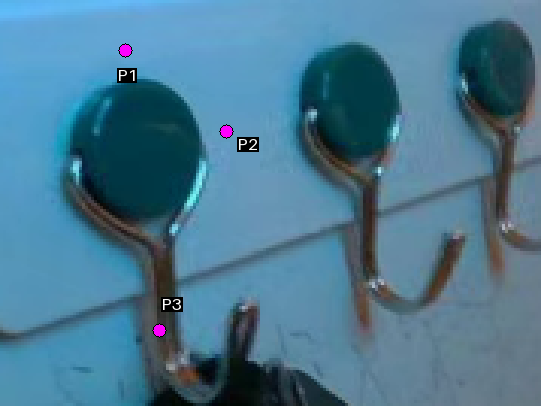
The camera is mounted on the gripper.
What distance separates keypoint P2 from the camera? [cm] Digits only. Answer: 11.3
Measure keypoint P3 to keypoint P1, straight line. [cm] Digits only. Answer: 3.8
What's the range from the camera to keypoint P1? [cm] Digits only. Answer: 10.3
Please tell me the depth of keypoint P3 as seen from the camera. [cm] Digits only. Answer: 10.4
